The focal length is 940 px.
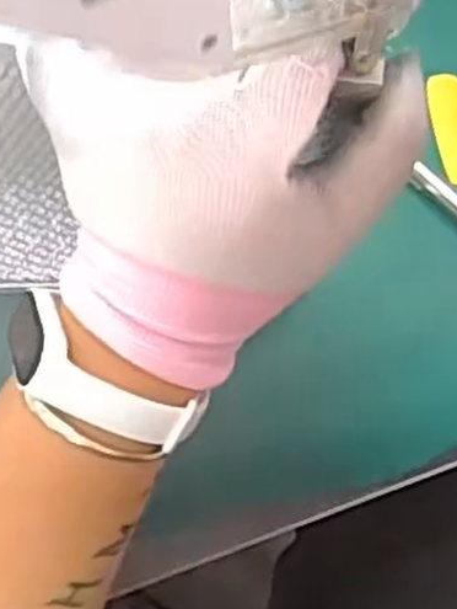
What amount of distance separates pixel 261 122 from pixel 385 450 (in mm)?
288

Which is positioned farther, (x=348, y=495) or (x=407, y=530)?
(x=407, y=530)

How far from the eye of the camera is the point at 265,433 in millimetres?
510

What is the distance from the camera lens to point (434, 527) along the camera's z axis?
2.181 ft

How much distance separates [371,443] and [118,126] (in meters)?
0.284

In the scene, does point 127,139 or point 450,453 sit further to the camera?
point 450,453

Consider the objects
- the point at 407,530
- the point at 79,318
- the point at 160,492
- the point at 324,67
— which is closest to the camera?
the point at 324,67

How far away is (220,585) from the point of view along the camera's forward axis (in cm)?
115.9

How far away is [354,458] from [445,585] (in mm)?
190

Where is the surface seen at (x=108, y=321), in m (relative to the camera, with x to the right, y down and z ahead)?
(-0.040, 0.006, 0.317)

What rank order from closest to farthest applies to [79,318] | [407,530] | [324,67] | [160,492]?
[324,67], [79,318], [160,492], [407,530]

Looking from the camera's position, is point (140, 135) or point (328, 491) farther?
point (328, 491)

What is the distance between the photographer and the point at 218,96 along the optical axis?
26.0 cm

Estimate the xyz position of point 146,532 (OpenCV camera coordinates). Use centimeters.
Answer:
(-4.2, 11.6, 48.8)

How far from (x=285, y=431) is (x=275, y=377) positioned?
0.030 metres

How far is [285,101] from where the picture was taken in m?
0.258

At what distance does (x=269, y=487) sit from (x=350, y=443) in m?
0.049

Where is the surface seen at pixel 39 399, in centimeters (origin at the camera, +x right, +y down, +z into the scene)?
(-6.3, 3.2, 32.0)

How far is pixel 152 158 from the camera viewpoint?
27.6 centimetres

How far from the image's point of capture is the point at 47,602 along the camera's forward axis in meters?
0.329

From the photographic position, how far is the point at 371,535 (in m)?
0.685

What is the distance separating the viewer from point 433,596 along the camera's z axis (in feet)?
2.091

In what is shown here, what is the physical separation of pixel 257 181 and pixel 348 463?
272mm
